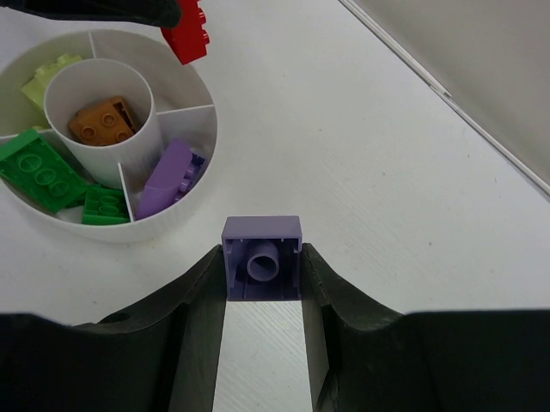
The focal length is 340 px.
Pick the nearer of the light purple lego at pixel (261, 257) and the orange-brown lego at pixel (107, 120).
the light purple lego

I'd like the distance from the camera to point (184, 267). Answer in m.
0.306 m

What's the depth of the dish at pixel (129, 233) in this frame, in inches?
9.4 in

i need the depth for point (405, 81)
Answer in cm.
42.7 cm

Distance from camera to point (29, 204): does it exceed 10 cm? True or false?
true

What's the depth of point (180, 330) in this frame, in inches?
2.9 in

